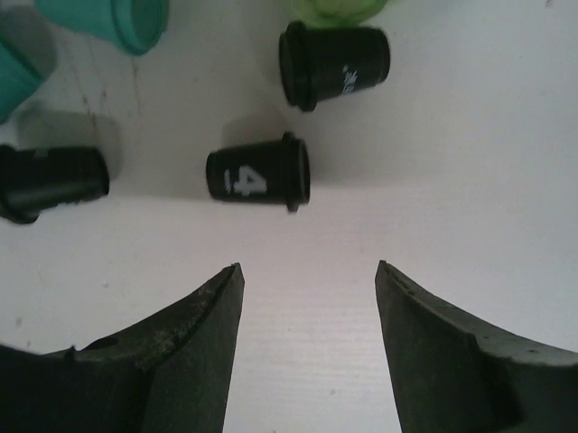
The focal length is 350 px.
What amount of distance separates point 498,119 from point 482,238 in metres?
0.063

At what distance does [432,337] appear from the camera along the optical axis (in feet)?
0.271

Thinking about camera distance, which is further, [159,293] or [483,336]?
[159,293]

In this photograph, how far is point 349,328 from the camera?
0.202m

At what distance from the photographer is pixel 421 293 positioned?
10.5 centimetres

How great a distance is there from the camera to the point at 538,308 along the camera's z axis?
0.670ft

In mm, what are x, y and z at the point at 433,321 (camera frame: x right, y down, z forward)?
(34, 25, 84)

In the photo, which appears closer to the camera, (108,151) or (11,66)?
(11,66)

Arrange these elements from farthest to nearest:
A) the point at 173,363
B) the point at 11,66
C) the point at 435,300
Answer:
the point at 11,66 > the point at 435,300 > the point at 173,363

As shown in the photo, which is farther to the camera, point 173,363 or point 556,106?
point 556,106

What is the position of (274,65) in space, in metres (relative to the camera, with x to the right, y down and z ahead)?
(-0.007, -0.071, 0.164)

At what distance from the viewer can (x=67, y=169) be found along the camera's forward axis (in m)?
0.150

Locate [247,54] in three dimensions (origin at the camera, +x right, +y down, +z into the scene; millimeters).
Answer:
(-19, -75, 162)

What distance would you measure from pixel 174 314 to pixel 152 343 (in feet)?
0.058

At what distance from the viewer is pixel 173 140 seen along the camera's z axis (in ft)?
0.561

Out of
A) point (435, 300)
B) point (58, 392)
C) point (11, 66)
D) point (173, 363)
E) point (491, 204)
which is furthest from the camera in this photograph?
point (491, 204)

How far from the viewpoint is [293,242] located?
18.7 cm

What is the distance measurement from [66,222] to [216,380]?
0.135 metres

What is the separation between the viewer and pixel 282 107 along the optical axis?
0.554 feet

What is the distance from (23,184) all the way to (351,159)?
14.7 centimetres

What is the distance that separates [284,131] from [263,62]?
0.107ft

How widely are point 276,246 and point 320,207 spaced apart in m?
0.031

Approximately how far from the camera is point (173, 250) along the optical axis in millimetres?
185
